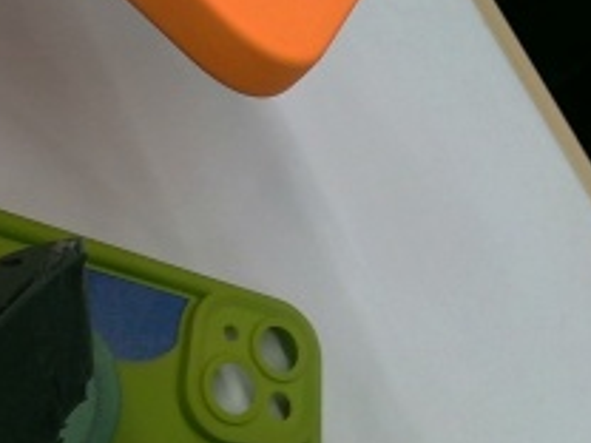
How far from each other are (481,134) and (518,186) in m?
0.033

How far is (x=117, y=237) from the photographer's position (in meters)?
0.162

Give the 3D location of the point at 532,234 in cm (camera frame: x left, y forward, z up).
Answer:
(-11.9, 30.5, -0.6)

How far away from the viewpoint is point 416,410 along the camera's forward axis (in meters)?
0.202

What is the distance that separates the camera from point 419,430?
0.198m

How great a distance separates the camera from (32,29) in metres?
0.174

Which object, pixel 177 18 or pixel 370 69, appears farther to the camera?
pixel 370 69

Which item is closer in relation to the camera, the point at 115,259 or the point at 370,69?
the point at 115,259

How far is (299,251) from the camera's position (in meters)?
0.200

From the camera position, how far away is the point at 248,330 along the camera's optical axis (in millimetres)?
160

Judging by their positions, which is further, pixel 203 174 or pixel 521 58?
pixel 521 58

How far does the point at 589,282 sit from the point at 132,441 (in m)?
0.268

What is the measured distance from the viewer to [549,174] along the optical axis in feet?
1.148

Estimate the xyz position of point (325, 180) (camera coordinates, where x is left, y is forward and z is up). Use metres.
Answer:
(-0.011, 0.223, 0.015)

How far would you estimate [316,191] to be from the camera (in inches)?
8.58

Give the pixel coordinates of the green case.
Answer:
(242, 441)

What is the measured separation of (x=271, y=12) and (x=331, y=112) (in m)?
0.144

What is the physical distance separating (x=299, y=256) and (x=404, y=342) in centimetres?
4.9
